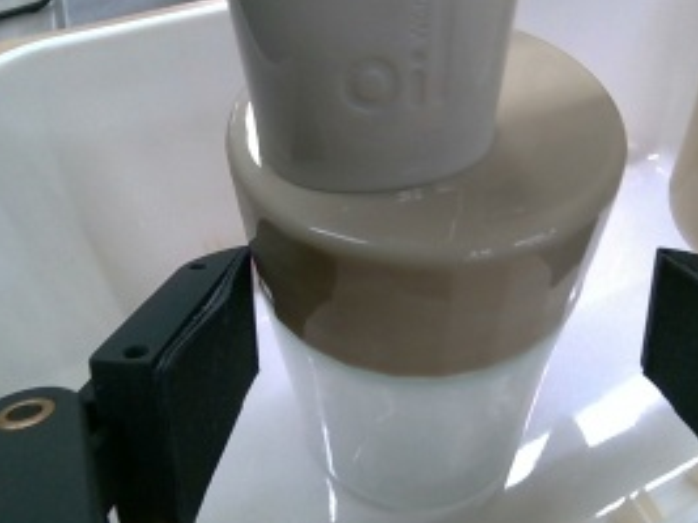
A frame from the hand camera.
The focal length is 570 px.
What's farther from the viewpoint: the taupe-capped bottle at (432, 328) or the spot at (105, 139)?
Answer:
spot at (105, 139)
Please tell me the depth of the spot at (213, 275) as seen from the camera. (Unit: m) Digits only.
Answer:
0.085
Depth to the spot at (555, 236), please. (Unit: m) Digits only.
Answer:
0.070
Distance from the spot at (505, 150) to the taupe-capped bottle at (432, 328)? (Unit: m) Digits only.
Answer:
0.027
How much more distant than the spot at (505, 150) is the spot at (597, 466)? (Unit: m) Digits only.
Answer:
0.075
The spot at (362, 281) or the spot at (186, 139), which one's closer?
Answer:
spot at (362, 281)
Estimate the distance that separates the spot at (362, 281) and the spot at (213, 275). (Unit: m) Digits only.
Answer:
0.024
